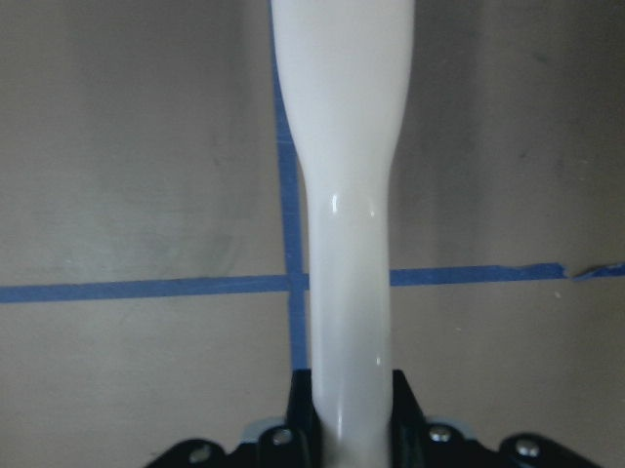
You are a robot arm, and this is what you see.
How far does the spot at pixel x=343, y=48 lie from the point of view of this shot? 126 millimeters
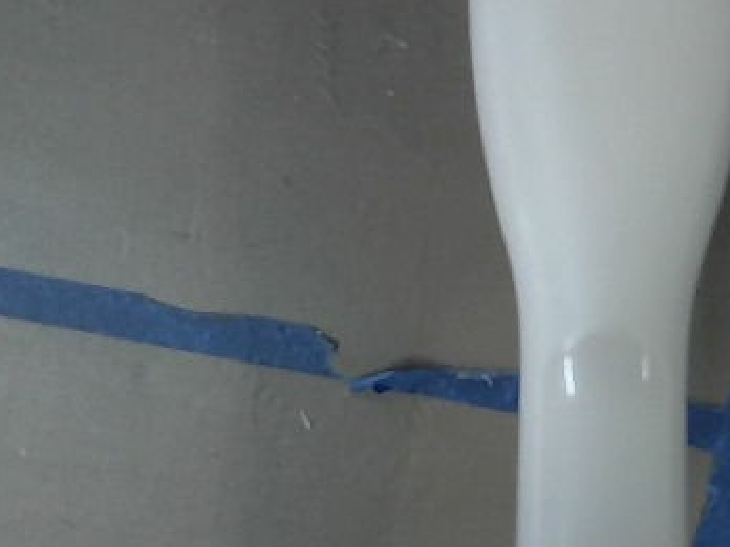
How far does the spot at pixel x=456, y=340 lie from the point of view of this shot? 191 millimeters
